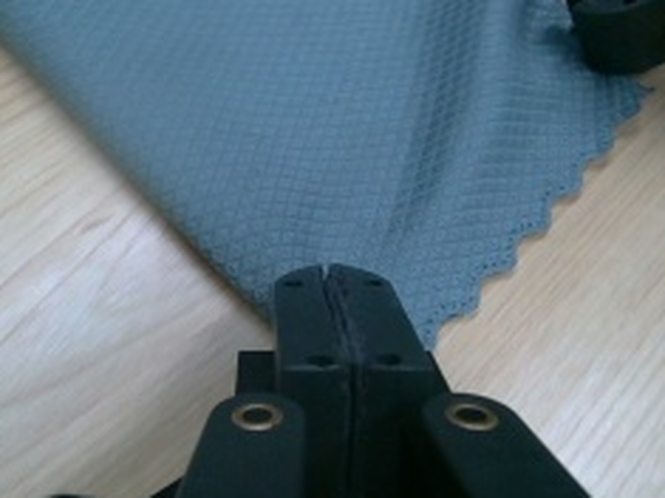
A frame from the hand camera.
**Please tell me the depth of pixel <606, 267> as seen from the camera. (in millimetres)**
approximately 134 millimeters

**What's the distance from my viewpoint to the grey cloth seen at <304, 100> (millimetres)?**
approximately 127 millimeters

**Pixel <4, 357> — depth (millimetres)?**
approximately 97 millimeters

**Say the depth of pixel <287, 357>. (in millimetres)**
approximately 70 millimeters

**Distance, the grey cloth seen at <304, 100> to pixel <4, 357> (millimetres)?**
approximately 75 millimeters

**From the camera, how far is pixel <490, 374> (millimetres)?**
approximately 116 millimeters

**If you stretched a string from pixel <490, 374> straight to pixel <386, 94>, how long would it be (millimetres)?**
approximately 61 millimeters

